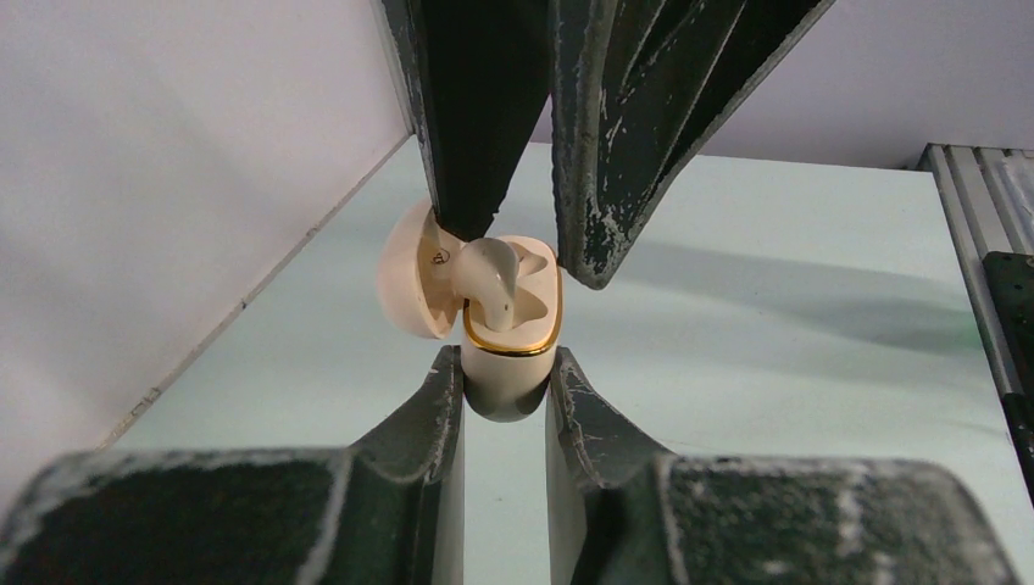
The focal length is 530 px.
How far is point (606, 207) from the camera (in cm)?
9.6
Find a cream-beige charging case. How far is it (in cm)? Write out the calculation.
Location: (489, 277)
Edge pixels: (377, 281), (556, 344)
Apparent span = √((556 - 377)² + (344 - 281)²) = 190 px
True span ≈ 4.3 cm
Distance = focal length · true span / apparent span = 530 · 4.3 / 190 = 12.0 cm
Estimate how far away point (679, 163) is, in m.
0.107
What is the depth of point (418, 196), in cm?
70.3
